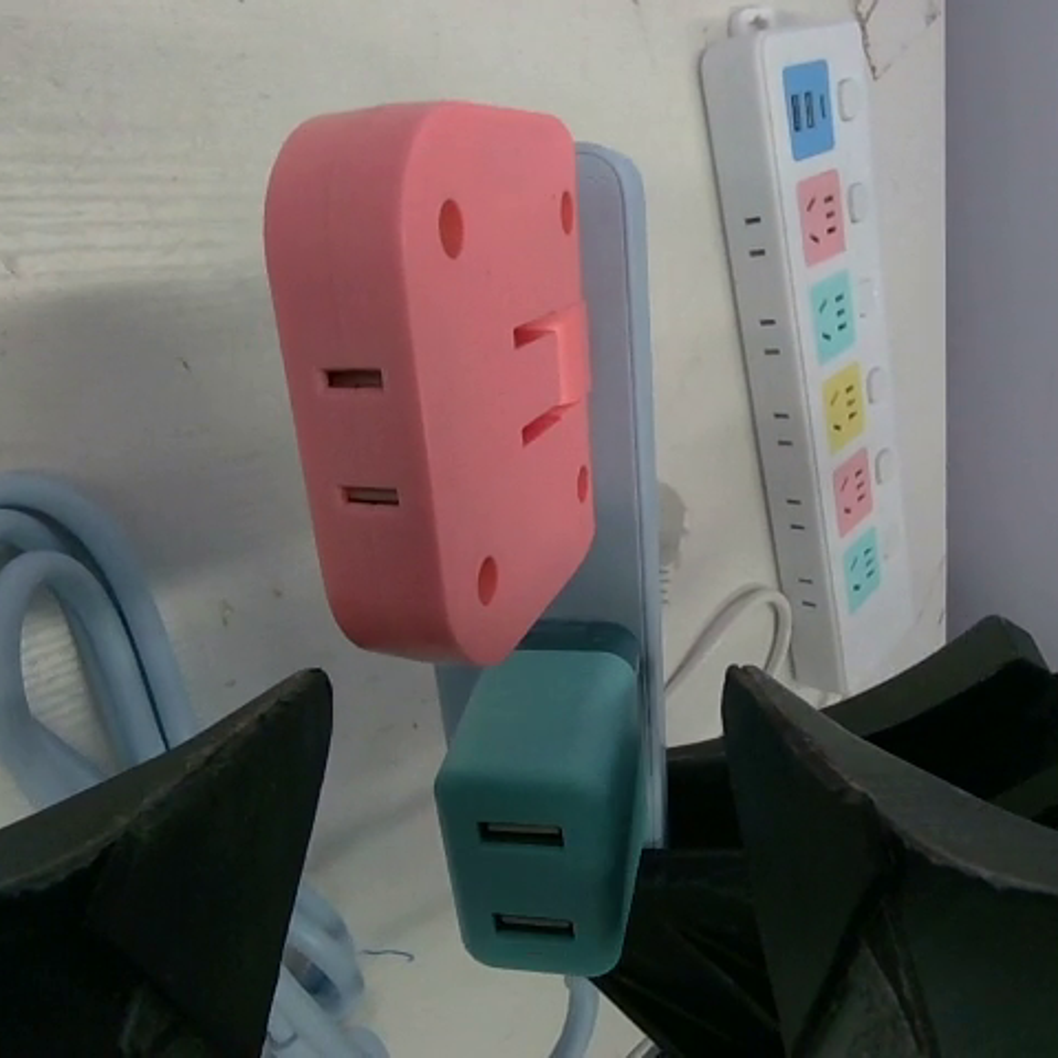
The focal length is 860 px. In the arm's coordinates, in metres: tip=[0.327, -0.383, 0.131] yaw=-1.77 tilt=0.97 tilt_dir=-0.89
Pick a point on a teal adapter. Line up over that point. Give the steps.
Teal adapter: at (541, 787)
Going straight down, the gripper lands at: (528, 677)
Gap right in the image: about -0.018 m
Gap up in the image: about -0.007 m
Image right, in the arm's axes = (cos(yaw), sin(yaw)) = (cos(-1.77), sin(-1.77)) = (-0.198, -0.980)
Image up, in the arm's axes = (-sin(yaw), cos(yaw)) = (0.980, -0.198)
Move = gap right * image right + gap up * image up = -0.018 * (-0.198, -0.980) + (-0.007) * (0.980, -0.198) = (-0.003, 0.019) m
New position = tip + move = (0.327, -0.383) + (-0.003, 0.019) = (0.324, -0.364) m
Length of the move = sqrt((-0.003)^2 + 0.019^2) = 0.019 m
Lined up to begin with (within 0.02 m)? 0.019 < 0.02, so yes
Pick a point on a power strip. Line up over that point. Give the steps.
Power strip: at (785, 87)
Going straight down, the gripper lands at: (528, 677)
Gap right in the image: about 0.206 m
Gap up in the image: about 0.167 m
Image right, in the arm's axes = (cos(yaw), sin(yaw)) = (cos(-1.77), sin(-1.77)) = (-0.198, -0.980)
Image up, in the arm's axes = (-sin(yaw), cos(yaw)) = (0.980, -0.198)
Move = gap right * image right + gap up * image up = 0.206 * (-0.198, -0.980) + 0.167 * (0.980, -0.198) = (0.123, -0.235) m
New position = tip + move = (0.327, -0.383) + (0.123, -0.235) = (0.450, -0.618) m
Length of the move = sqrt(0.123^2 + (-0.235)^2) = 0.265 m
Lined up to begin with (within 0.02 m)? 0.265 >= 0.02, so no
